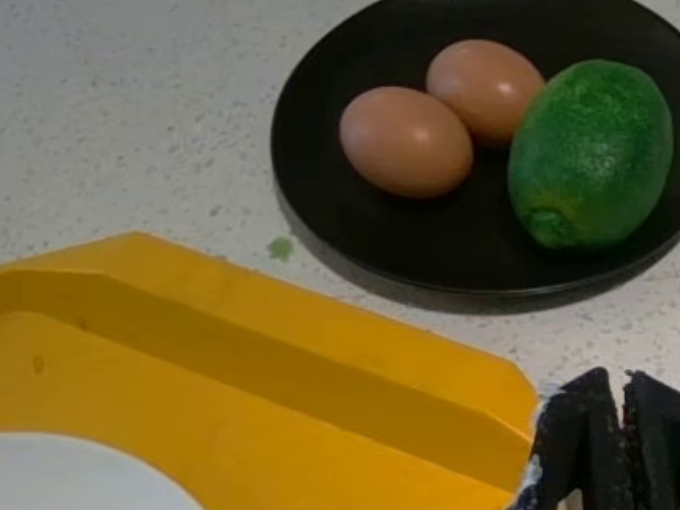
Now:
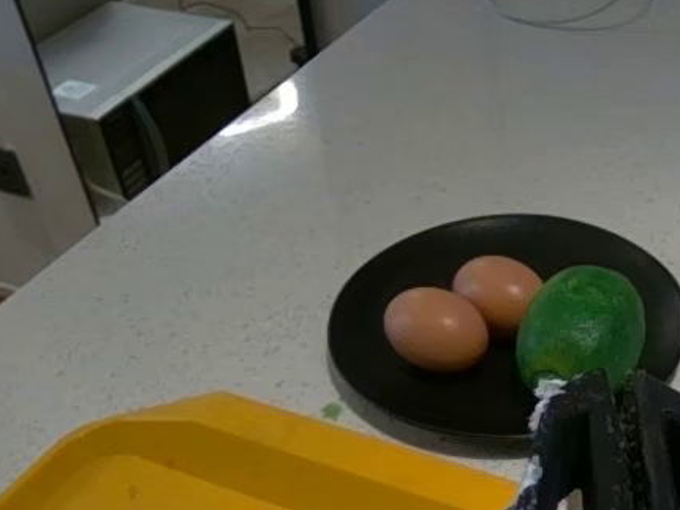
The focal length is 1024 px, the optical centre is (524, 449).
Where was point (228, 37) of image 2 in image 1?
out of view
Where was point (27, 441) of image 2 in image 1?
out of view
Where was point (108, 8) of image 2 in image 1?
out of view
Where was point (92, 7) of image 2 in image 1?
out of view
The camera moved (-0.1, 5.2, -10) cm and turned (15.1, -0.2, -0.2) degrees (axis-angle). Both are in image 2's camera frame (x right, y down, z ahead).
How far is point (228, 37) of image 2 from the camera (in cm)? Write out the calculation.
Match in image 1: out of view, so can't triangulate
Depth ≈ 226.3 cm
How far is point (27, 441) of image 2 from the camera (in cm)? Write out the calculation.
Match in image 1: out of view, so can't triangulate
Depth ≈ 53.9 cm
